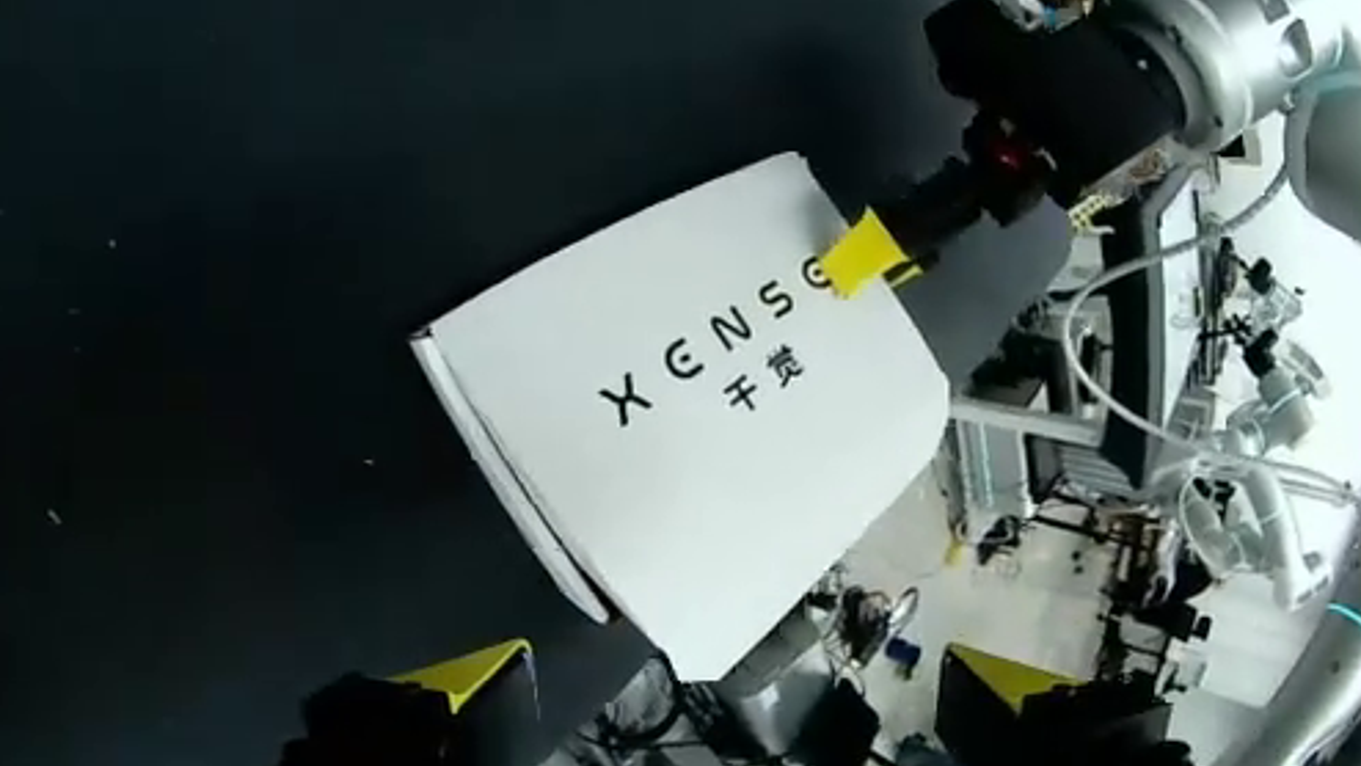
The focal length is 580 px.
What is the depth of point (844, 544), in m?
0.244
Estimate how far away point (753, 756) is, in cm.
115.7
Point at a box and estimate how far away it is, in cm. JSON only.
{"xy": [712, 389], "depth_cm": 21.6}
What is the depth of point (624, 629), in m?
0.293
